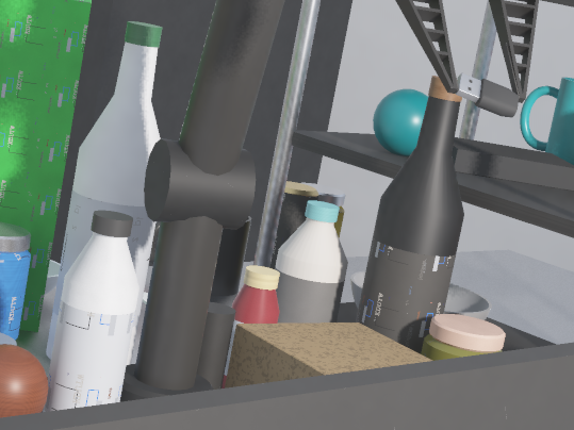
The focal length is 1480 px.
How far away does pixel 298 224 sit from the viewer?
159.6 cm

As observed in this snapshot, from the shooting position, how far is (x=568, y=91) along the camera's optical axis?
153.1cm

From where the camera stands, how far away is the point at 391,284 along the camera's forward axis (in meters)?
1.301

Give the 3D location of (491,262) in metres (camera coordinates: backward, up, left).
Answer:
(-2.097, -0.067, -0.289)

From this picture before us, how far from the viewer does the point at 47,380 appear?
1107 mm

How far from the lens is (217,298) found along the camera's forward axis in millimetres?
1614

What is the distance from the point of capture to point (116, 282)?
1099 mm

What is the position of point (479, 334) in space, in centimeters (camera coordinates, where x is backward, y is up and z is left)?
(-124.4, -10.0, -16.2)

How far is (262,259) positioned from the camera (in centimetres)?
152.3

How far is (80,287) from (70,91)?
11.25 inches

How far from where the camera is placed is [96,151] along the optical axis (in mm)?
1258

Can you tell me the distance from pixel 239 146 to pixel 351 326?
23.8cm

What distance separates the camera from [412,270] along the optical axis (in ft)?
4.247

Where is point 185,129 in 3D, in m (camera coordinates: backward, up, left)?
(-1.130, 0.065, 0.077)
